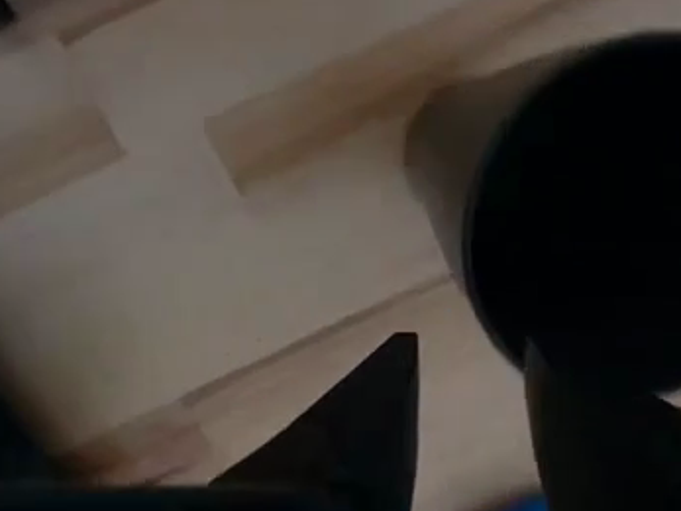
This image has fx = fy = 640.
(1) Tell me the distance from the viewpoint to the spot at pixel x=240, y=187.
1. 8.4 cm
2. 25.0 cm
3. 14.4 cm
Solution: 2.
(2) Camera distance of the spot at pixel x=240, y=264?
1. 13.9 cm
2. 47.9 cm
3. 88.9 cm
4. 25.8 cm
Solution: 4.
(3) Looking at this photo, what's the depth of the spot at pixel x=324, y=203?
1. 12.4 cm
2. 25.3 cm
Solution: 2.
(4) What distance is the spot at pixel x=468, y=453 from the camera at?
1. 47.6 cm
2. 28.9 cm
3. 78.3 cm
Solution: 2.
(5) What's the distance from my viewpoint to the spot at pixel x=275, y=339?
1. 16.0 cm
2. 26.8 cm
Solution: 2.
